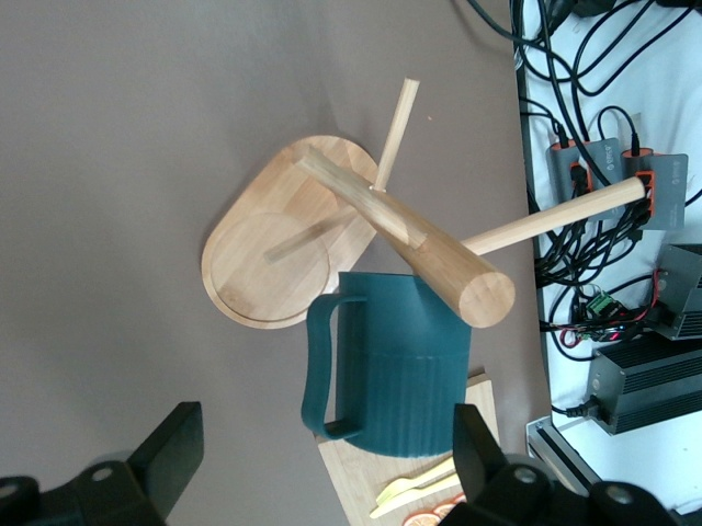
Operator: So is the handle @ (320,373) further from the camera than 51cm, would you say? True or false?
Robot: False.
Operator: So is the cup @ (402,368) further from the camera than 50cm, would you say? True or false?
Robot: False.
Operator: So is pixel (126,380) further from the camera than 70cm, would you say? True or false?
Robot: False.
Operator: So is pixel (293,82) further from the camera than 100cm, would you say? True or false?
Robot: False.
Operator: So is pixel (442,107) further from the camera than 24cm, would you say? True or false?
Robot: True.
